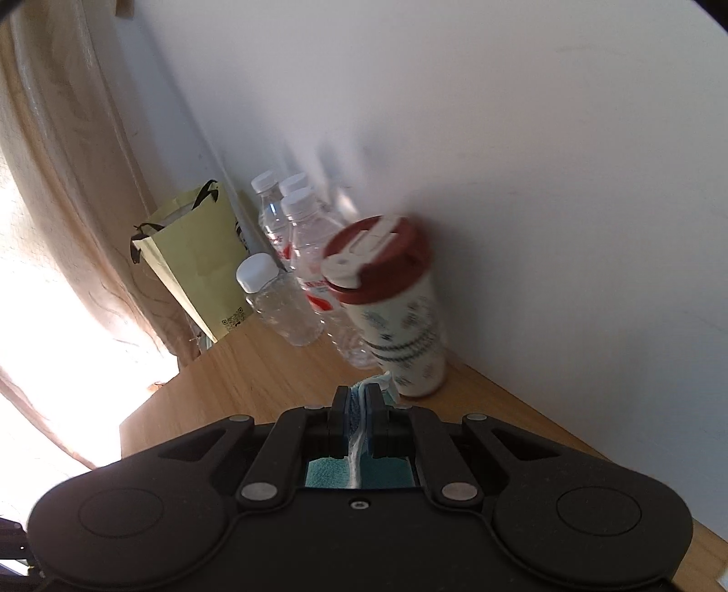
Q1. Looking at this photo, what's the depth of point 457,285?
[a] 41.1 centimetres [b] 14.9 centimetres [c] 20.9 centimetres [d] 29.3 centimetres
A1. d

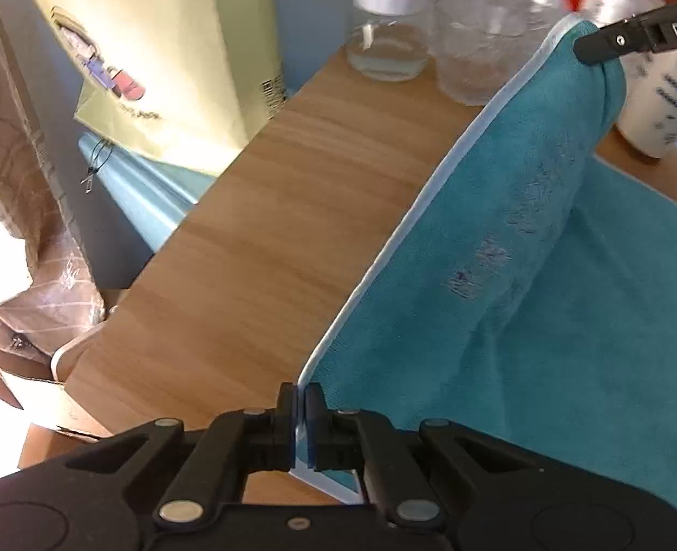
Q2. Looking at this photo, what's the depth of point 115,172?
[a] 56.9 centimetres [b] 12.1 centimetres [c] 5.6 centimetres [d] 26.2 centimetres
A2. a

